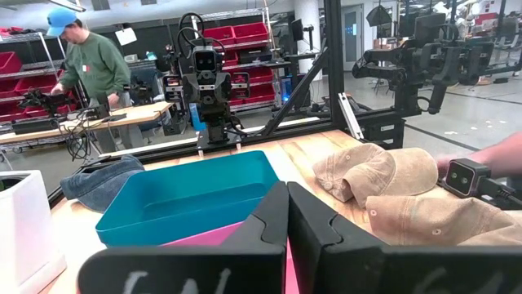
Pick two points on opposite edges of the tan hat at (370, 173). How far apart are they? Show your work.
Real size: about 18.0 cm
Opposite edges: (321, 185), (432, 159)
Size in the image = sqrt((432 - 321)^2 + (185 - 159)^2) = 114 px
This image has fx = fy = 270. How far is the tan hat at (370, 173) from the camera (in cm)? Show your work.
Depth = focal length * real size / size in the image = 270 * 18.0 / 114 = 42.6 cm
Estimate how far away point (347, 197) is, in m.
0.423
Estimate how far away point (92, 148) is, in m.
2.008
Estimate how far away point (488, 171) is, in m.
0.360
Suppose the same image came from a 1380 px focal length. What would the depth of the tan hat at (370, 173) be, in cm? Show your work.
Depth = focal length * real size / size in the image = 1380 * 18.0 / 114 = 217.9 cm
